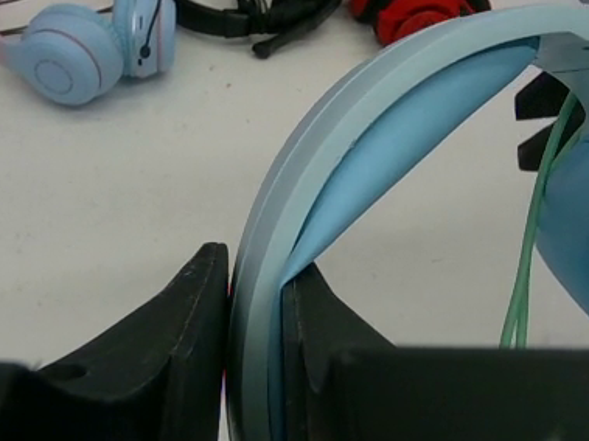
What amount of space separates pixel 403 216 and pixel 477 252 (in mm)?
72

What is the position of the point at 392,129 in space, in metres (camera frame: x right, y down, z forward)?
(0.021, -0.019, 0.128)

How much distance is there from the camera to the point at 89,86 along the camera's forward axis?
48.5cm

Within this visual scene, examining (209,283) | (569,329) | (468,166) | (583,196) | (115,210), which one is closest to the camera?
(209,283)

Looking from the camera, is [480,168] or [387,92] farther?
[480,168]

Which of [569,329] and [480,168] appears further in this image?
[480,168]

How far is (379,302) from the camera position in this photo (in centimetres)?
48.6

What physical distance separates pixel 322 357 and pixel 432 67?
0.074m

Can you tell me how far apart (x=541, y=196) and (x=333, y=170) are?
0.111m

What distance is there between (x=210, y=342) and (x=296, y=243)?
0.090ft

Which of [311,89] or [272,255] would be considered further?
[311,89]

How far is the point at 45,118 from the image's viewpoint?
0.504m

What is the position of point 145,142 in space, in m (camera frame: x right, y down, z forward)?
(-0.128, -0.068, 0.516)

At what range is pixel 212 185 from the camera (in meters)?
0.508

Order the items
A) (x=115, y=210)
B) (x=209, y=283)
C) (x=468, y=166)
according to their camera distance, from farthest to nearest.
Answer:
(x=468, y=166) > (x=115, y=210) > (x=209, y=283)

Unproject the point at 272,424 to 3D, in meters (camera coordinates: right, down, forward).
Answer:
(-0.004, 0.040, 0.122)

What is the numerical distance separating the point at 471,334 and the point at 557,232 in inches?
11.88

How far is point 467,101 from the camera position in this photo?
0.136m

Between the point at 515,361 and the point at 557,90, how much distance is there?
9.67 inches

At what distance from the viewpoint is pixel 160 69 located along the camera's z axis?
531mm

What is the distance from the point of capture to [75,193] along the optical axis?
1.552 ft

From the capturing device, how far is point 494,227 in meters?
0.557

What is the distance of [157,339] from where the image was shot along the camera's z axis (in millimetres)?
87
